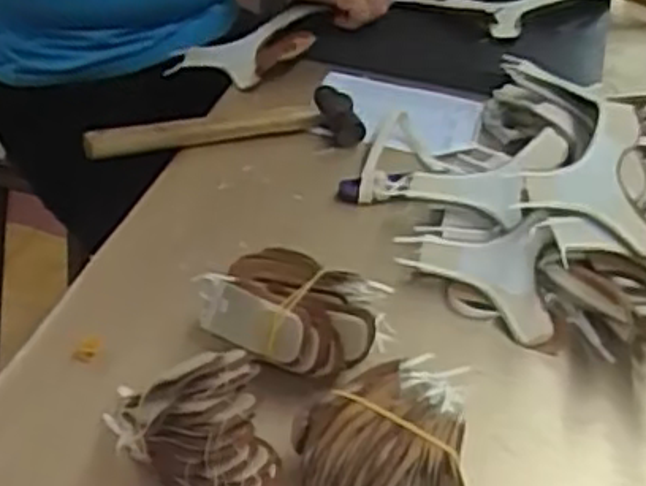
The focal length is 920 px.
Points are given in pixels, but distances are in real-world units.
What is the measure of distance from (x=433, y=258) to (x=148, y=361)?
7.59 inches

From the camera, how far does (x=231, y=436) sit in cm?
41.5

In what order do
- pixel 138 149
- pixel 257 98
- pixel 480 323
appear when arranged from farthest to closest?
1. pixel 257 98
2. pixel 138 149
3. pixel 480 323

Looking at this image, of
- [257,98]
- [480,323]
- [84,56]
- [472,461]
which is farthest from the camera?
[84,56]

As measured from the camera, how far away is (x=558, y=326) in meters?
0.57

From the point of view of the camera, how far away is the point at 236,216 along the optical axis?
0.64 metres

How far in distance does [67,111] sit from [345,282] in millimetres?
418

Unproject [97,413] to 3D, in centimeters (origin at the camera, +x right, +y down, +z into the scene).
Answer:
(-12.3, 9.3, 49.1)

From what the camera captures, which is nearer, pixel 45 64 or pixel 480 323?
pixel 480 323

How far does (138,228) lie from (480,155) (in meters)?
0.25

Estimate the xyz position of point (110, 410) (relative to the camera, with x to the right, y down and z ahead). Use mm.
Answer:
(-116, 92, 492)

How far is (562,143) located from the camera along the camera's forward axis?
0.66 m

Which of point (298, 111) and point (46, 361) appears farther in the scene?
point (298, 111)

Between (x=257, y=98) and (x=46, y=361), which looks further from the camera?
(x=257, y=98)

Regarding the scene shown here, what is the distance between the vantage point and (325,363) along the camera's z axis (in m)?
0.50

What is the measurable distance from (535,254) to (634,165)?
0.311ft

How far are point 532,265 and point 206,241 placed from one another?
21.3cm

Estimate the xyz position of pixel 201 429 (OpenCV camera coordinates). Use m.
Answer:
(-0.055, 0.085, 0.414)

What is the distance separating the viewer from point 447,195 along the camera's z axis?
2.055 feet

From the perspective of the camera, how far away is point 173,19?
0.85 metres

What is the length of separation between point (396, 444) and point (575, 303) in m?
0.18

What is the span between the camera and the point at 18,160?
0.96 metres

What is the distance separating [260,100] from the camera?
74.0 cm
